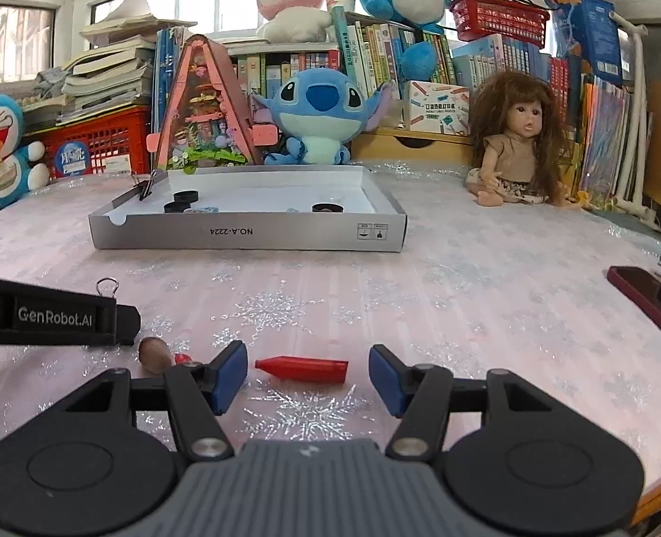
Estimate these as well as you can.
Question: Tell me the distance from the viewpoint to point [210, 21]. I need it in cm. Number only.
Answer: 71.7

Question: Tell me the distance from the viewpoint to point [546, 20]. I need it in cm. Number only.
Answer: 49.2

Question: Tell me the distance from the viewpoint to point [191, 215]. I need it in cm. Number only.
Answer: 27.6

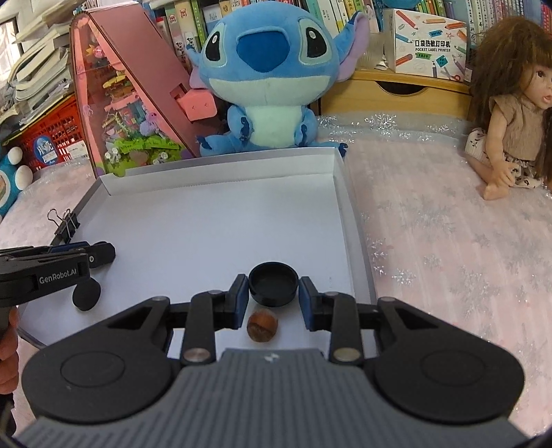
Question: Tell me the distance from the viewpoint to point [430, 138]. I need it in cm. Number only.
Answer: 29.5

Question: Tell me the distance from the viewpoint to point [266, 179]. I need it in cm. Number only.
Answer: 26.8

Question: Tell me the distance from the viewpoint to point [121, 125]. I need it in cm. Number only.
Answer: 27.6

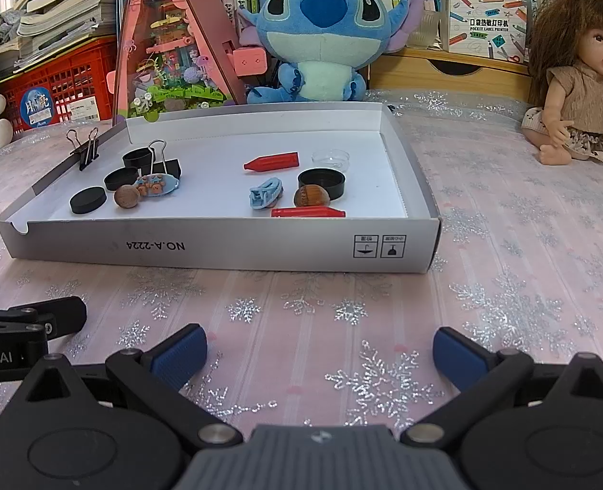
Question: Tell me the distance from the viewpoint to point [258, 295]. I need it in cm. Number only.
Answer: 18.0

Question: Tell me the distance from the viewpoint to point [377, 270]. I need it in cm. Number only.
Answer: 18.6

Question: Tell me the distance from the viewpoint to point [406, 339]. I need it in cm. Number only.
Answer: 15.4

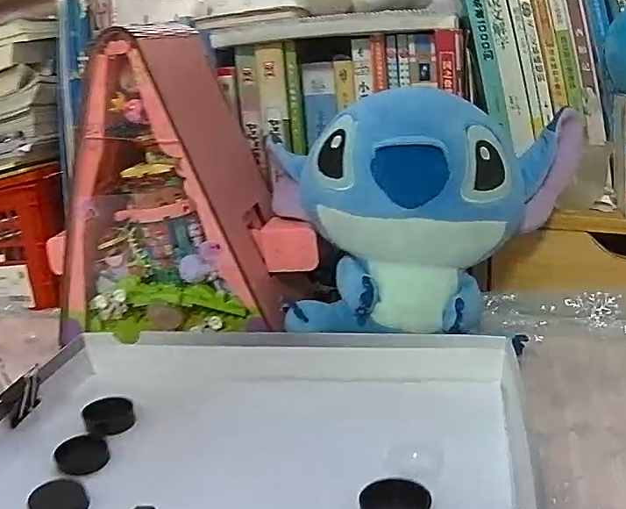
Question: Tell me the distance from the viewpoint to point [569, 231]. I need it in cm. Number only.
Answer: 48.2

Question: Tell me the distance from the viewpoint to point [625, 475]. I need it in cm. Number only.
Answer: 30.2

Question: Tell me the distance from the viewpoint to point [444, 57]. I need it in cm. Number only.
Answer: 47.7

